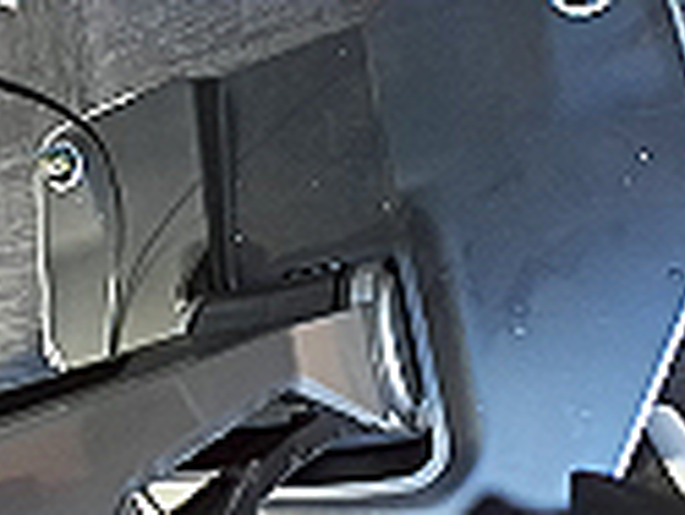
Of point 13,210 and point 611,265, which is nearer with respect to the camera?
point 611,265

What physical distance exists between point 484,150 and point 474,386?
0.190 meters

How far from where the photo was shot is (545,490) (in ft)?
1.151

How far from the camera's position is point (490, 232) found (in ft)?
1.263

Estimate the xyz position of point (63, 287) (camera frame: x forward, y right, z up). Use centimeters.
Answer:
(53.9, -31.8, -3.4)

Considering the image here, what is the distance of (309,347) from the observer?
0.828ft

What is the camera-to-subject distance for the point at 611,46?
1.198 feet

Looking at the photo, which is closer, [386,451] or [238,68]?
[386,451]

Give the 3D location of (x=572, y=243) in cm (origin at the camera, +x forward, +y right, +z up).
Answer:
(36.4, 17.4, 1.0)

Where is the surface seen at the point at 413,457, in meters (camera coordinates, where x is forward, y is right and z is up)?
(0.380, 0.057, -0.160)

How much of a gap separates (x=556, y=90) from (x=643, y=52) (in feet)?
0.209

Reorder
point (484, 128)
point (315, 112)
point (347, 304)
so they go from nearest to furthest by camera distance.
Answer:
point (347, 304) < point (484, 128) < point (315, 112)

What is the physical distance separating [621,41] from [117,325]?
53.0 cm

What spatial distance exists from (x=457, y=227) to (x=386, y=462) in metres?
0.201

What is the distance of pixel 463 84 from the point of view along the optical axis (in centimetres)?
40.4

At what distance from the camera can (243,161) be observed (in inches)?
20.16

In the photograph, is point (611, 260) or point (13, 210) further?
point (13, 210)

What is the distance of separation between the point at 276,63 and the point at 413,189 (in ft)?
0.752

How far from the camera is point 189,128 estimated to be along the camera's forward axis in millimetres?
499

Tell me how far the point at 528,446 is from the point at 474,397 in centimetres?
5.2

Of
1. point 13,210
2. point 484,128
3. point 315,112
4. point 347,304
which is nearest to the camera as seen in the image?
point 347,304

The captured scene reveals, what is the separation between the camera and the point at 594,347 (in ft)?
1.151

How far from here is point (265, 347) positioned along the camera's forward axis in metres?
0.216
